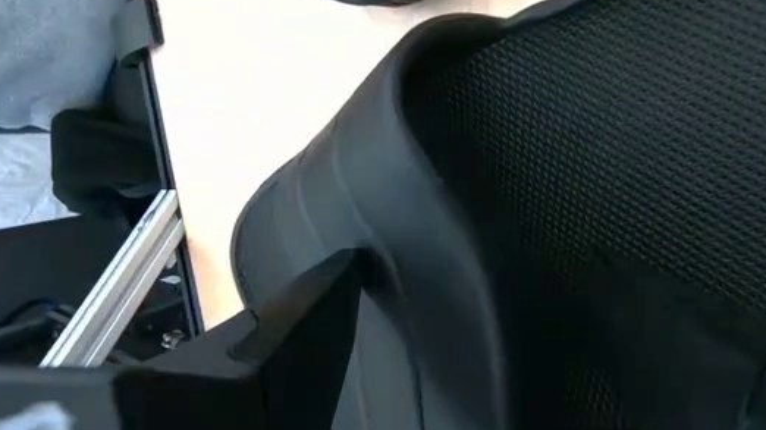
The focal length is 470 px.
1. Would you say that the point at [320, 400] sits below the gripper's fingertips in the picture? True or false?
True.
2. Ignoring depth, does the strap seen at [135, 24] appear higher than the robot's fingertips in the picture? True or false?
True.
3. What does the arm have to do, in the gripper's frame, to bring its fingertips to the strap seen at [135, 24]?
The gripper should go 0.17 m to the left, 0.05 m up and 0.17 m forward.
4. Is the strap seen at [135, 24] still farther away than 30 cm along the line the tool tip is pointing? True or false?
False.
